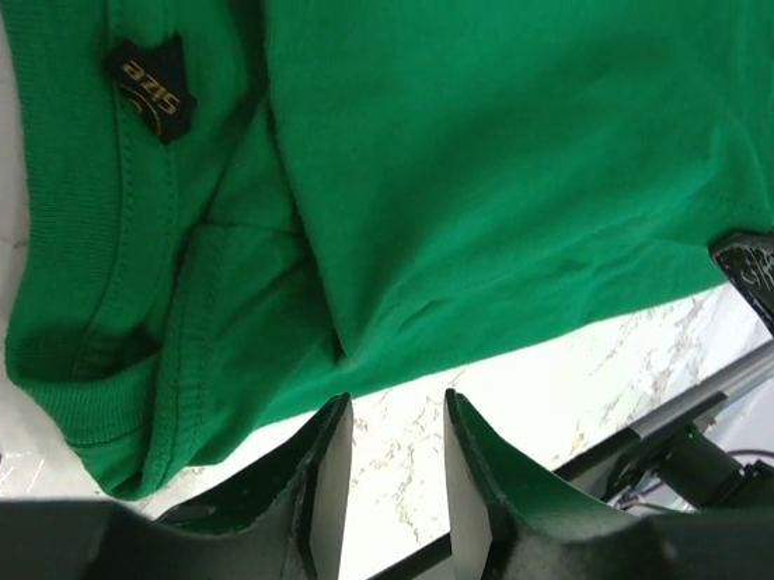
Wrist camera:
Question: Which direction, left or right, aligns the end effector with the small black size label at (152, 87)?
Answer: Left!

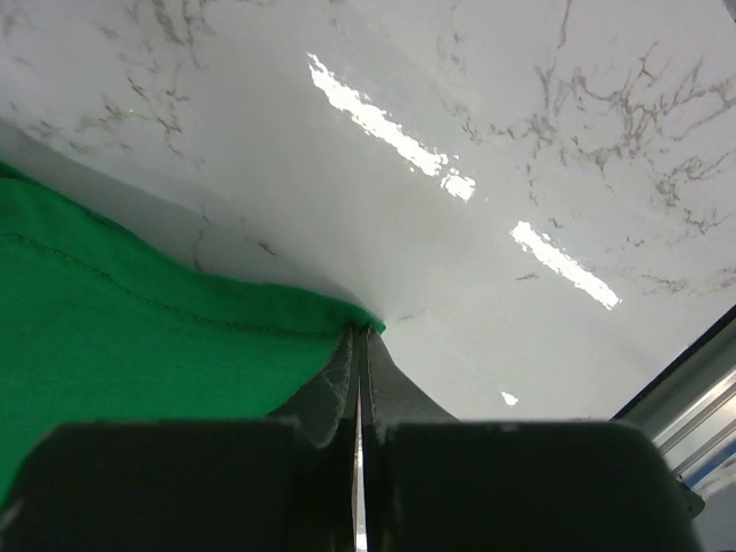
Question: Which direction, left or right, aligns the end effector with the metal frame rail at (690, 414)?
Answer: Right!

